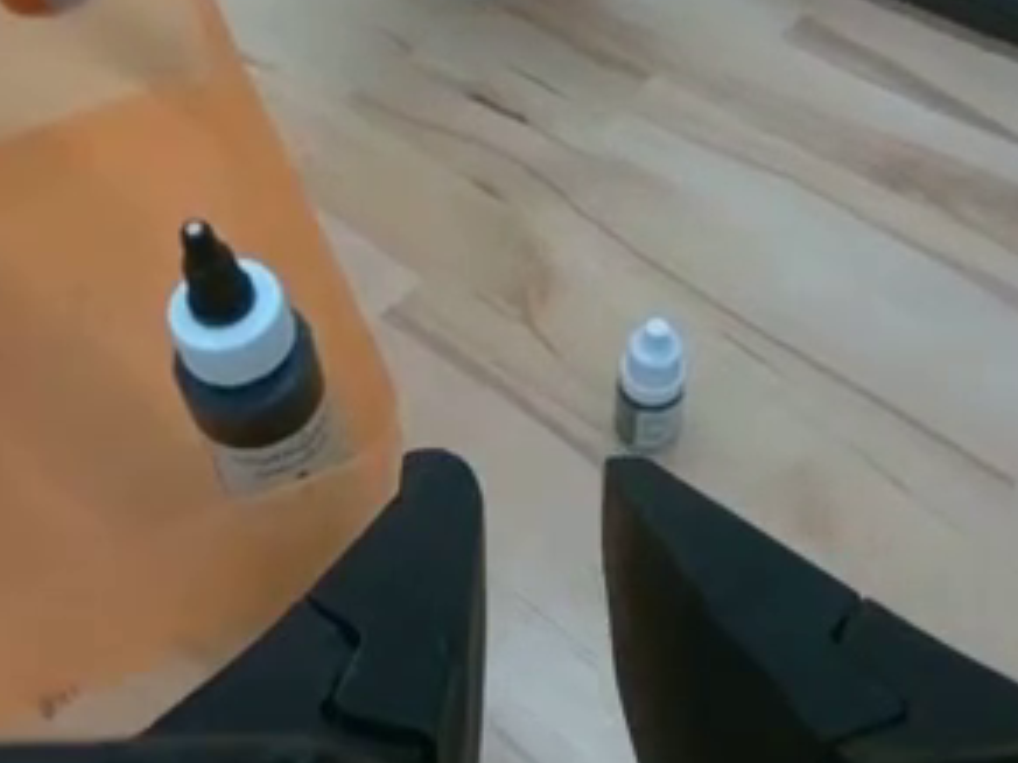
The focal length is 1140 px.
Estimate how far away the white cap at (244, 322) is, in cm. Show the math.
Actual size ≈ 2.6 cm
Edges: (180, 349), (286, 305)
Apparent size = √((286 - 180)² + (349 - 305)²) = 115 px
Depth = focal length · actual size / apparent size = 1140 · 2.6 / 115 = 25.8 cm
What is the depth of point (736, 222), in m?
0.395
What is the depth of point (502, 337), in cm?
37.3
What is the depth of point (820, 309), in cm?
36.8
